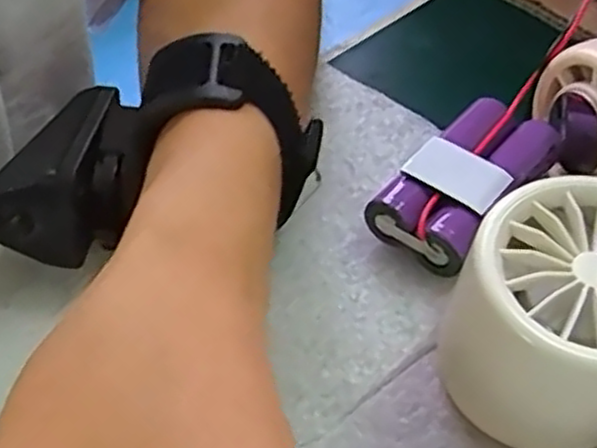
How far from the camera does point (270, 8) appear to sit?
0.274 m

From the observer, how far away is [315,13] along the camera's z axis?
0.923 ft

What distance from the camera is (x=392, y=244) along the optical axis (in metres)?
0.236

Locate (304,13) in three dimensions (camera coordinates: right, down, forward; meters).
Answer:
(0.002, -0.080, 0.280)

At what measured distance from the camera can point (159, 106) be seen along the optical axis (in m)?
0.208

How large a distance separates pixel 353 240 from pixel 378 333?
0.038m

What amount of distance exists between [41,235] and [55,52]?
0.074 metres

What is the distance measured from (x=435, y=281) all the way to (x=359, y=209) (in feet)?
0.128

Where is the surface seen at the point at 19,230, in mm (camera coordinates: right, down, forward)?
(-83, 2, 209)

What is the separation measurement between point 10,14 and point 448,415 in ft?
0.612

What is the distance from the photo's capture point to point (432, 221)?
224mm

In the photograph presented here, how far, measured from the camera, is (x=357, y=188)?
258 mm

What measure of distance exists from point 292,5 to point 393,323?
13.1cm

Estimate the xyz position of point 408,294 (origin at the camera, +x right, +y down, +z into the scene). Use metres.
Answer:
(0.035, 0.023, 0.227)

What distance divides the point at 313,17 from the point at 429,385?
5.90 inches

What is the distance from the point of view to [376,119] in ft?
0.930

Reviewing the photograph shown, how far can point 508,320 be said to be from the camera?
0.160 m

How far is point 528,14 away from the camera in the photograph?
0.333 meters
